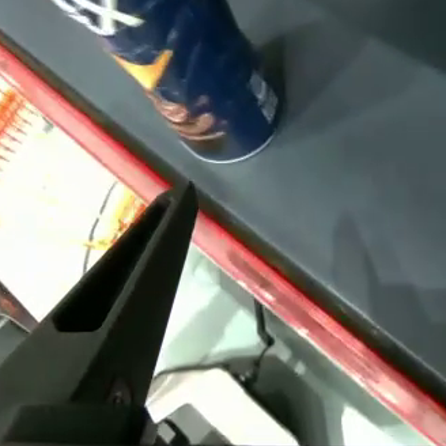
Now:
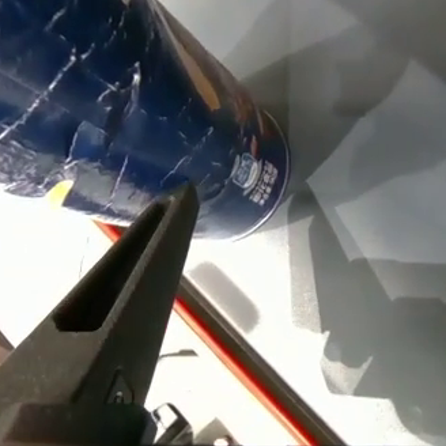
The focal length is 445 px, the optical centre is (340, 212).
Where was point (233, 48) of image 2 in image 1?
hidden
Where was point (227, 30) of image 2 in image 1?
hidden
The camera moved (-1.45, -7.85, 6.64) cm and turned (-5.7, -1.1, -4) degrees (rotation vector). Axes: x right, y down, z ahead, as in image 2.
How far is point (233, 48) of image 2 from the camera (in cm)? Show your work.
In image 1: hidden, so can't triangulate
Depth by eye ≈ 23.4 cm
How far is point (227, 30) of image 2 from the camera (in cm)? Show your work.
In image 1: hidden, so can't triangulate
Depth by eye ≈ 23.7 cm
